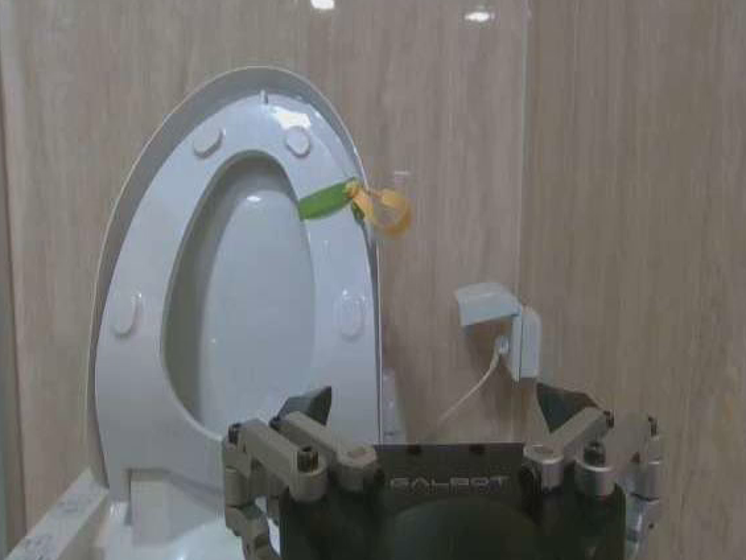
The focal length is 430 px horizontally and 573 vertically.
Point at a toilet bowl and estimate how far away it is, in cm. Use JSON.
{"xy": [238, 304], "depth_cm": 65.6}
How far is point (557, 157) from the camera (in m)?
0.78
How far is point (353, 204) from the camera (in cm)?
61.7
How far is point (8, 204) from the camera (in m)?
0.91
